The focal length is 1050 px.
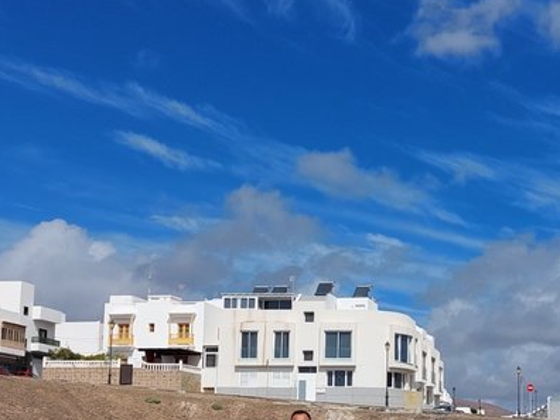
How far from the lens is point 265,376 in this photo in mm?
79439

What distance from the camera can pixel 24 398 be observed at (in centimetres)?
5196

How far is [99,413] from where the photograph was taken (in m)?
54.5

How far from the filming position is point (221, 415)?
56.4 metres

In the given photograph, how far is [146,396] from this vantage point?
58.8 meters

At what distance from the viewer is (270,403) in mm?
58211

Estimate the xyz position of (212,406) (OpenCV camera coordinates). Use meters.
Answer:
(-3.61, 10.73, 57.32)

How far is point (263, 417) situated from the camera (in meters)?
56.1

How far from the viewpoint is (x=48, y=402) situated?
52542 mm

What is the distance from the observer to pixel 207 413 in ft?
186
